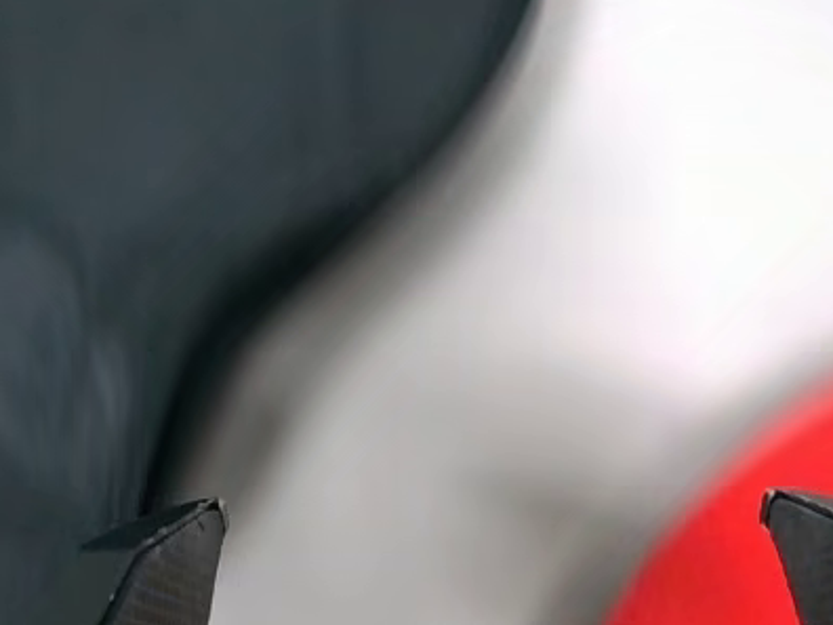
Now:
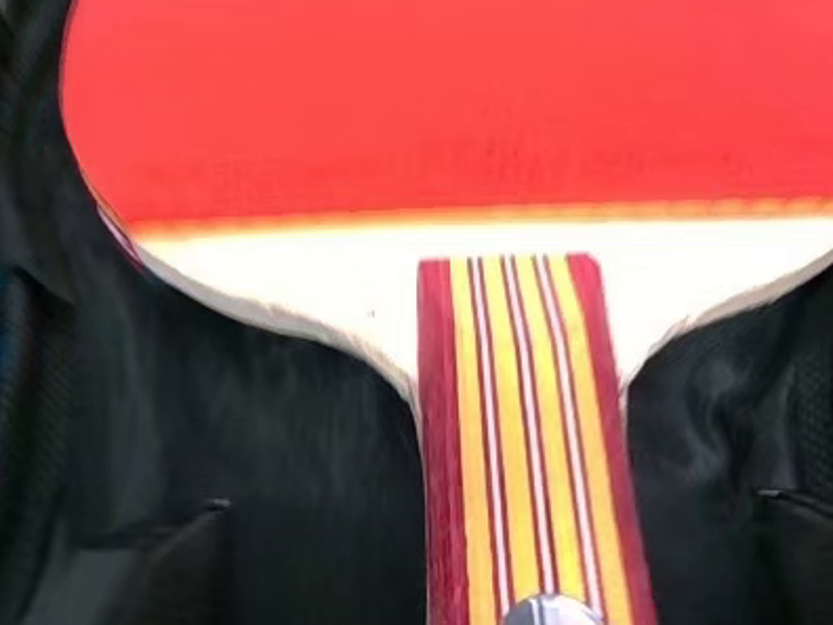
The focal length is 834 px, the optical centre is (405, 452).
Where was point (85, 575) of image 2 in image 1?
on the gripper
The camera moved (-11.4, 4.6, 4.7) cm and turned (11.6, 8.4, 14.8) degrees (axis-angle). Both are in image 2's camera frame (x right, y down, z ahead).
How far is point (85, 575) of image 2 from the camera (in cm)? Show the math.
In image 1: it moves with the camera, so can't triangulate
Estimated depth: about 7.7 cm
